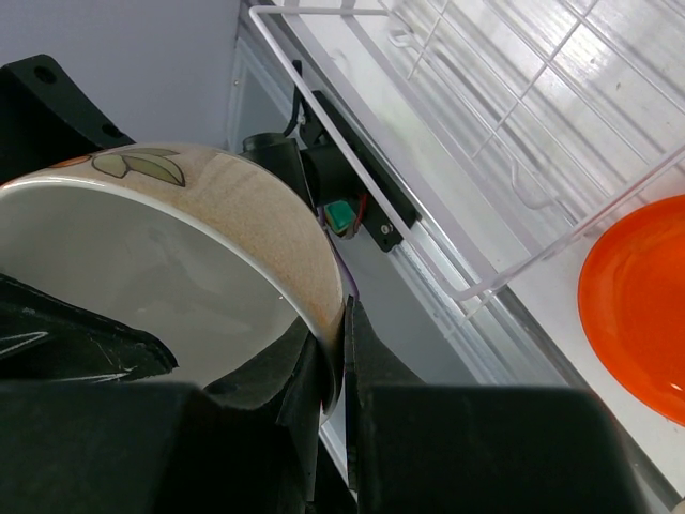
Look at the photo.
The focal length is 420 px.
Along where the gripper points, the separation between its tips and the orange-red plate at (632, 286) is 8 centimetres.
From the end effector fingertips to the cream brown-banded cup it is 7 centimetres.
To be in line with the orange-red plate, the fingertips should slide 19 centimetres right.
